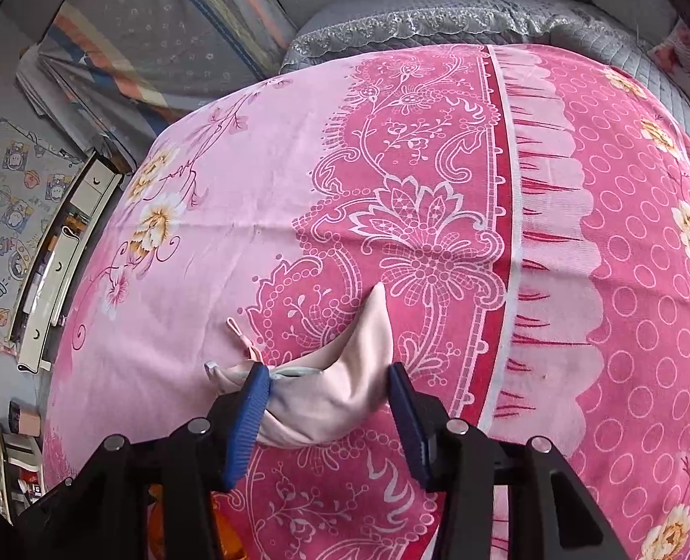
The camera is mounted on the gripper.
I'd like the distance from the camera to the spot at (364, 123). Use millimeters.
203 millimeters
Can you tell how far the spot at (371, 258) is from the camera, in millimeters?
154 millimeters
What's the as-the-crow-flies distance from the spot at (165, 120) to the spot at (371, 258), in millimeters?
2202 millimeters
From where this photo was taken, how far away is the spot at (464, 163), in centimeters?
15.6 centimeters
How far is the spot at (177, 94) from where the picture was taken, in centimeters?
139.8 centimeters
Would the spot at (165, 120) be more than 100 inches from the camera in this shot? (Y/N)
N
